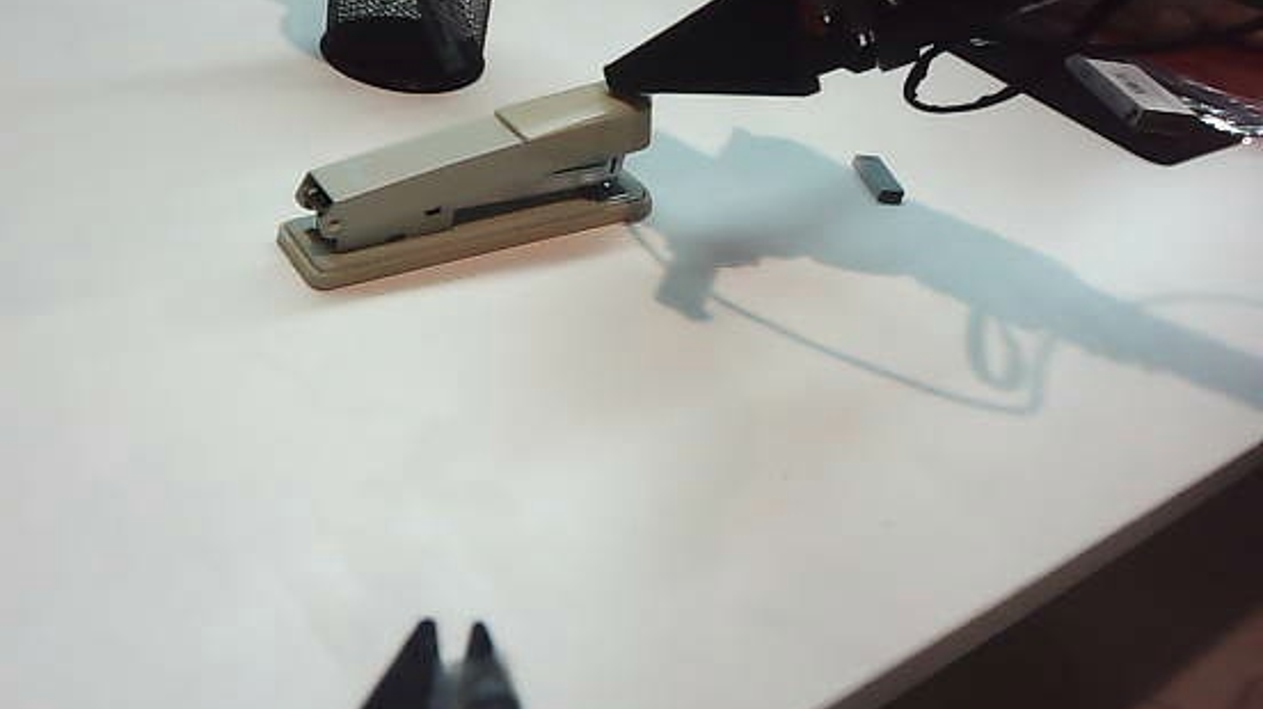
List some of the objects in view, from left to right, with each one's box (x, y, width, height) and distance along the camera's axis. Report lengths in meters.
1. beige stapler: [277, 82, 373, 206], 0.407 m
2. small gray eraser: [851, 156, 53, 48], 0.510 m

